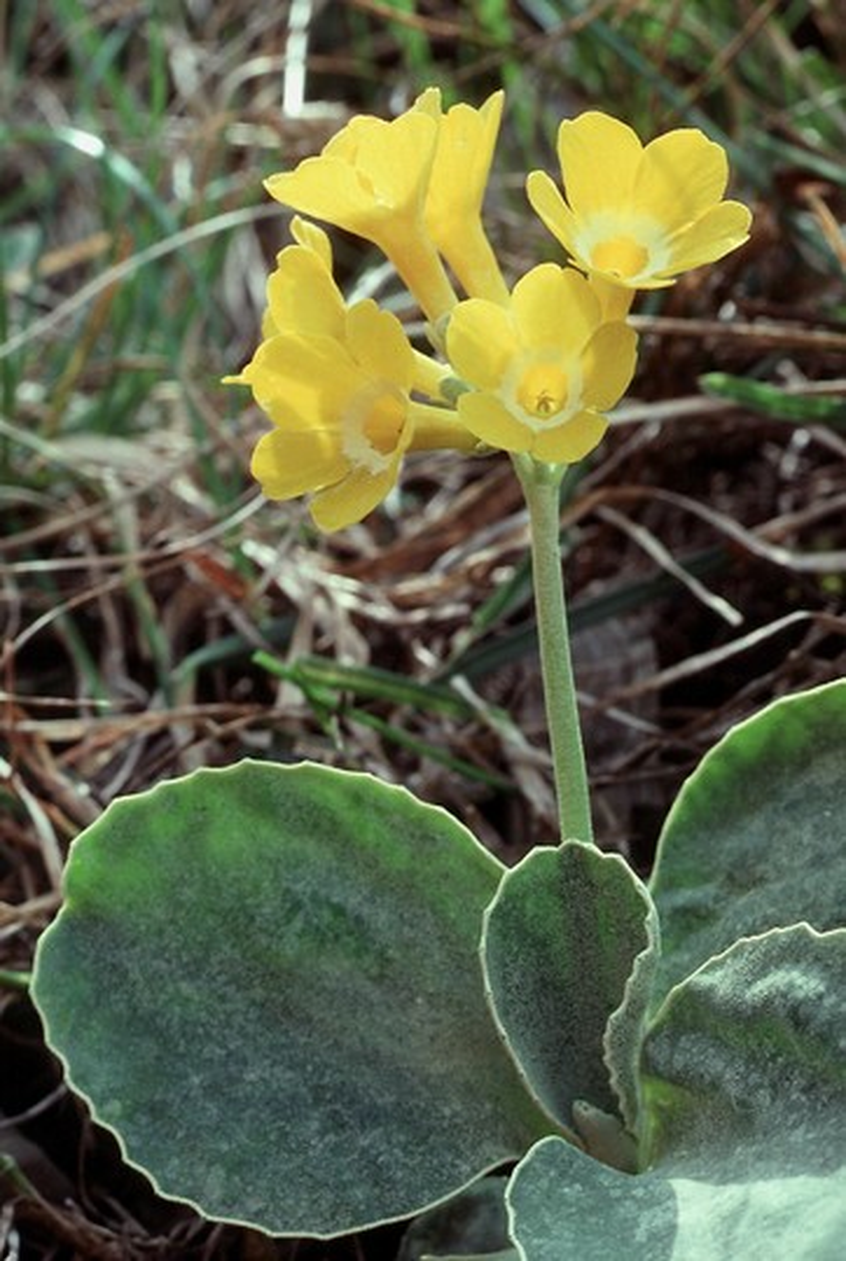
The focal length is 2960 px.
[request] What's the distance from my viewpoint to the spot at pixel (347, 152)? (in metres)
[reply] About 0.262 m from the camera.
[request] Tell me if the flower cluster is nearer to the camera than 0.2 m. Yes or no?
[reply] no
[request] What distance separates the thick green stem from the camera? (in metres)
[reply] Its depth is about 0.261 m.
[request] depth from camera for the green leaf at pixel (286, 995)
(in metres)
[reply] It's 0.267 m away.
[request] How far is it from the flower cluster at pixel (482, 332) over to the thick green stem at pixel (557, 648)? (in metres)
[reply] approx 0.030 m
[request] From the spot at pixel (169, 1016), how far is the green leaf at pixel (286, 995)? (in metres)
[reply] I get 0.011 m.
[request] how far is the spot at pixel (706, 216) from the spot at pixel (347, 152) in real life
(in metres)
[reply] Around 0.033 m.
